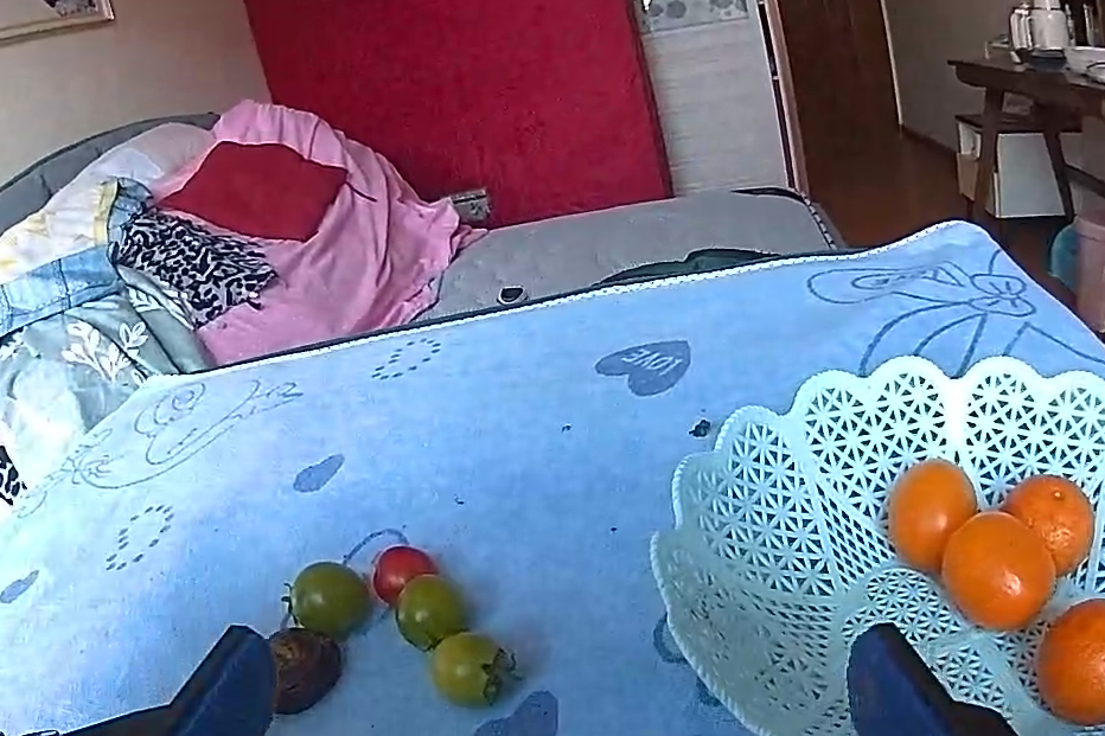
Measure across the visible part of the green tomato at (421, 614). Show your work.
True size ≈ 2.9 cm
Opposite edges: (398, 630), (458, 591)
Size in the image = sqrt((458 - 398)^2 + (630 - 591)^2) = 72 px
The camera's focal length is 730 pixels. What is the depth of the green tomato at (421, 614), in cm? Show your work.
Distance = focal length * true size / size in the image = 730 * 2.9 / 72 = 29.4 cm
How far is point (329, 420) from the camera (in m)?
0.50
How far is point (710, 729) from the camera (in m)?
0.22
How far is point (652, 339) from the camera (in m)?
0.50
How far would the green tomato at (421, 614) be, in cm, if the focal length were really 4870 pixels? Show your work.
Distance = focal length * true size / size in the image = 4870 * 2.9 / 72 = 196.2 cm
